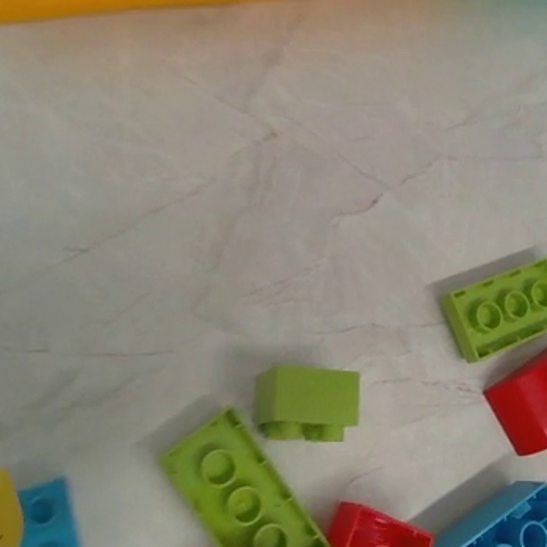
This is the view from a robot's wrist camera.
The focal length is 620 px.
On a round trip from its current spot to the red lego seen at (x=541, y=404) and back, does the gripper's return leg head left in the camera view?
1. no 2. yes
2
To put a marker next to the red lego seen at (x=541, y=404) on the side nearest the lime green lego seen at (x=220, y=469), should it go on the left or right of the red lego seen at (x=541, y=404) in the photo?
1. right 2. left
2
